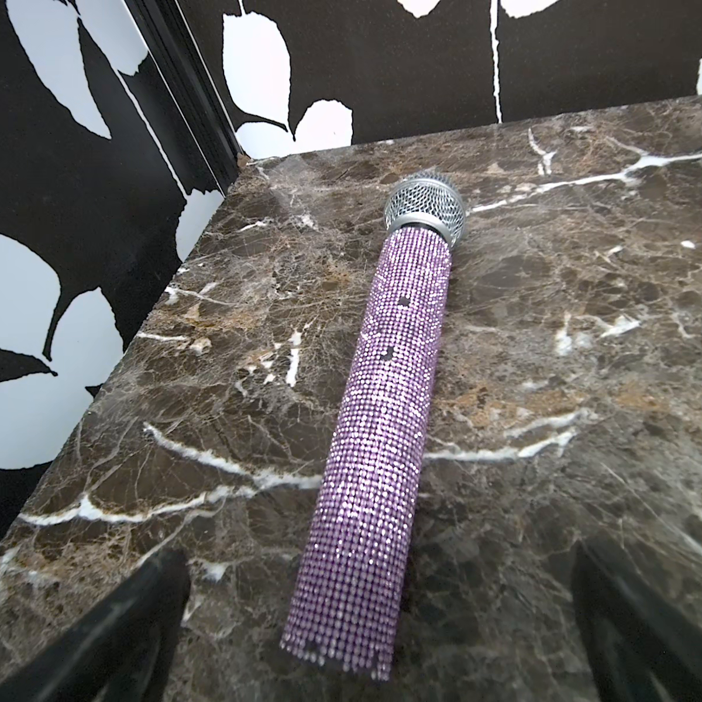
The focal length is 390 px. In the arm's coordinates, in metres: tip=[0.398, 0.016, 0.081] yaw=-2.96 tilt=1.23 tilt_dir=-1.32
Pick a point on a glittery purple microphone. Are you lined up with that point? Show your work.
Glittery purple microphone: at (341, 625)
Going straight down, the gripper lands at: (400, 605)
Offset right in the picture: about -0.016 m
Offset up in the picture: about -0.005 m
Picture right, in the arm's axes = (cos(yaw), sin(yaw)) = (cos(-2.96), sin(-2.96)) = (-0.984, -0.181)
Picture up, in the arm's axes = (-sin(yaw), cos(yaw)) = (0.181, -0.984)
Move = offset right * picture right + offset up * picture up = -0.016 * (-0.984, -0.181) + (-0.005) * (0.181, -0.984) = (0.015, 0.008) m
Target = tip + move = (0.398, 0.016) + (0.015, 0.008) = (0.413, 0.024) m
Distance to move = sqrt(0.015^2 + 0.008^2) = 0.017 m
Lined up (within 0.02 m)? 0.017 < 0.02, so yes
